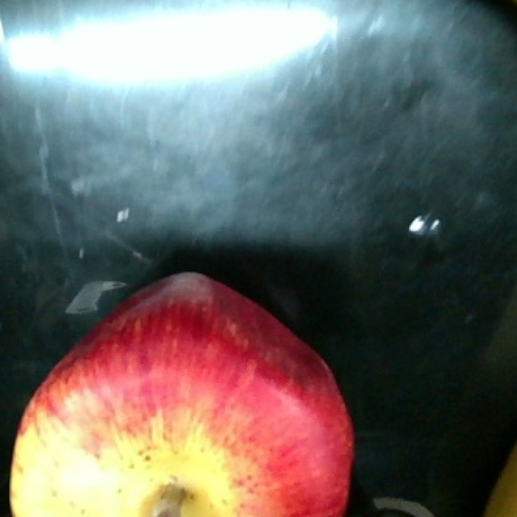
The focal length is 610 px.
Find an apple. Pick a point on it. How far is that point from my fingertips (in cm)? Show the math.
Where the fingertips would meet: at (188, 463), depth ≈ 16.4 cm
Apple: at (185, 445), depth ≈ 10.3 cm
Ahead = object depth − fingertip depth = 10.3 − 16.4 = -6.1 cm
Right of the fingertips ≈ 0.3 cm
Down from the fingertips ≈ -2.6 cm
Straight-line distance = √(ahead² + right² + down²) = √((-6.1)² + 0.3² + (-2.6)²) = 6.6 cm
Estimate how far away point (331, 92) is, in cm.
16.5
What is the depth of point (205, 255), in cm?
17.1
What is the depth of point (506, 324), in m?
0.173
